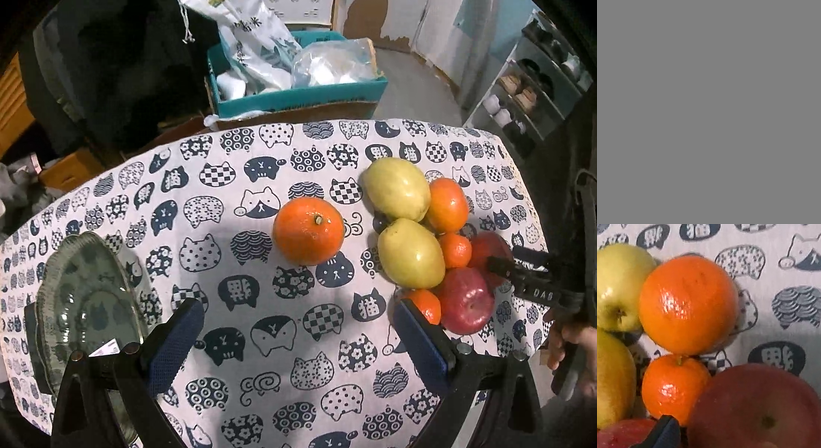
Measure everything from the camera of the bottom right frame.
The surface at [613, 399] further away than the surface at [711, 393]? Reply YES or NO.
YES
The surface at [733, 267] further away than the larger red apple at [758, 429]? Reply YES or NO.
YES
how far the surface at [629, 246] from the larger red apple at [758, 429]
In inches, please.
6.4 inches
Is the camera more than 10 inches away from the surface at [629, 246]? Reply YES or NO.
NO
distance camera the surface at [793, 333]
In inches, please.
6.9 inches
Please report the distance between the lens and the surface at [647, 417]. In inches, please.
7.3 inches
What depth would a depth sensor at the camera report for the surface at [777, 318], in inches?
7.2 inches
